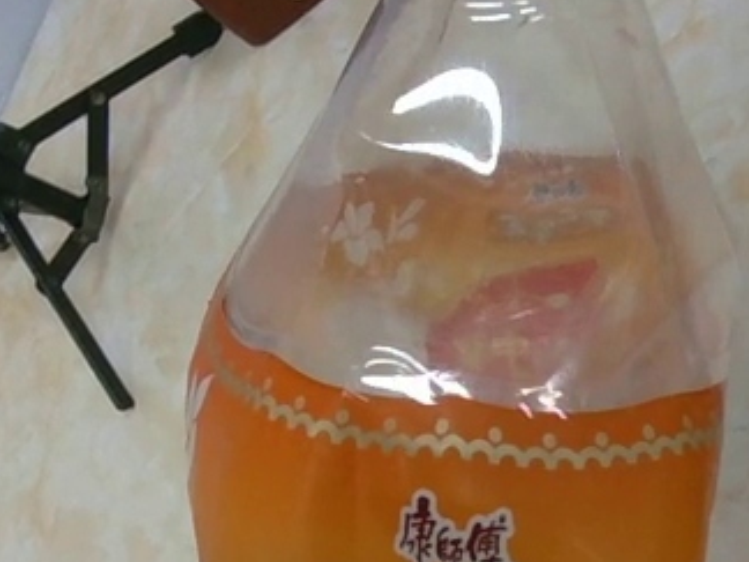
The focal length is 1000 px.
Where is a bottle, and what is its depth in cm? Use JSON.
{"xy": [456, 375], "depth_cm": 7.9}
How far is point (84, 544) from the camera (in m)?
0.438
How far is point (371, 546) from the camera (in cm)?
7.9
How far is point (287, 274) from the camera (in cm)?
8.7
